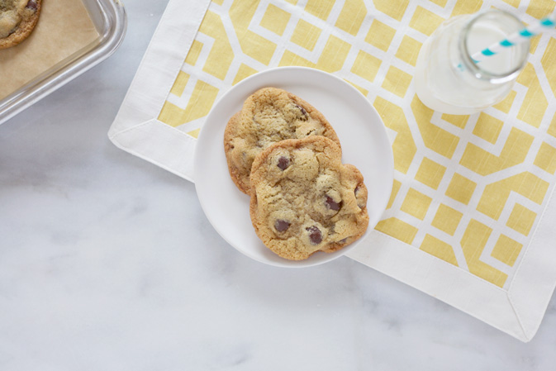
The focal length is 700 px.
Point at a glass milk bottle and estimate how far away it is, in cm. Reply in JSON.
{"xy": [459, 68], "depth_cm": 50.7}
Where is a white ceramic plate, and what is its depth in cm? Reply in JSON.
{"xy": [343, 121], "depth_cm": 55.8}
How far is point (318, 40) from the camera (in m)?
0.576
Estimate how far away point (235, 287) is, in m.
0.601
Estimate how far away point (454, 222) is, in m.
0.582
